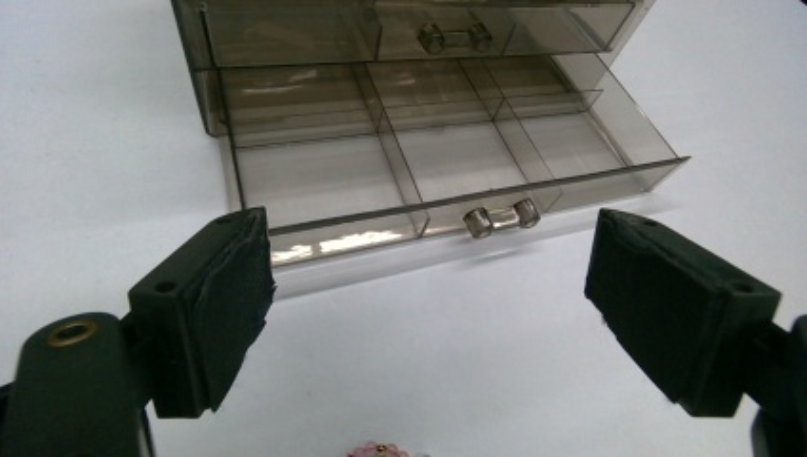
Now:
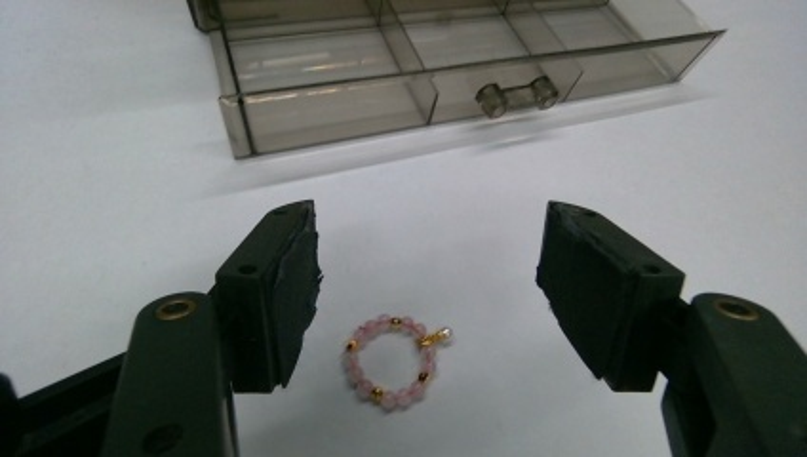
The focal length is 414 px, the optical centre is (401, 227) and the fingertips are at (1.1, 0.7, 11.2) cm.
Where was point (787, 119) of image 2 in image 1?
[745, 231]
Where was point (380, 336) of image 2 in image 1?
out of view
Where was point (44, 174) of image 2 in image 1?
[58, 289]
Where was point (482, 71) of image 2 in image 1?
[471, 201]
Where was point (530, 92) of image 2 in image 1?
[513, 213]
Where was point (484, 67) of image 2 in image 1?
[472, 198]
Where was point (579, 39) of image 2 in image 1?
[562, 145]
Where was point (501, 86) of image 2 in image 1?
[487, 209]
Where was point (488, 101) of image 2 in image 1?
[475, 225]
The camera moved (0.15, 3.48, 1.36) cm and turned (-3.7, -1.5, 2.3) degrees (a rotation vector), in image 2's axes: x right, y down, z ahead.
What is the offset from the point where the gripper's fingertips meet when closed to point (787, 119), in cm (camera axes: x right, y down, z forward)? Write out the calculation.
Match in image 1: (745, 231)
Lens distortion: small
Corrected for the turn = (745, 231) rotated by (3.7, 1.5, -2.3) degrees = (764, 190)
Parallax in y = 190 - 119 = 71 px
Pixels from centre = 190 - 227 = -37 px
Depth = (focal length * move down - pixels from centre * move ahead) / parallax = (414 * 3.48 - (-37) * 1.36) / 71 = (1440.72 - (-50.32)) / 71 = 1491.04 / 71 = 21.0 cm
Right of the camera ≈ 19.8 cm
Down from the camera ≈ -5.6 cm
From the fingertips = (right, down, depth) - fingertips = (19.8, -5.6, 21.0) - (1.1, 0.7, 11.2) = (18.7, -6.3, 9.8) cm
If I closed now, would that point be between the fingertips? no
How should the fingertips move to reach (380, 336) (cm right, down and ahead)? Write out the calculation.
Match in image 1: out of view, so can't triangulate
Depth ≈ 12.0 cm
Right of the camera = (x - centre x) * depth / focal length = (380 - 401) * 12.0 / 414 = -0.6 cm
Down from the camera = (y - centre y) * depth / focal length = (336 - 227) * 12.0 / 414 = 3.2 cm
From the fingertips = (right, down, depth) - fingertips = (-0.6, 3.2, 12.0) - (1.1, 0.7, 11.2) = (-1.7, 2.5, 0.8) cm
If I closed now, would that point be between the fingertips? no
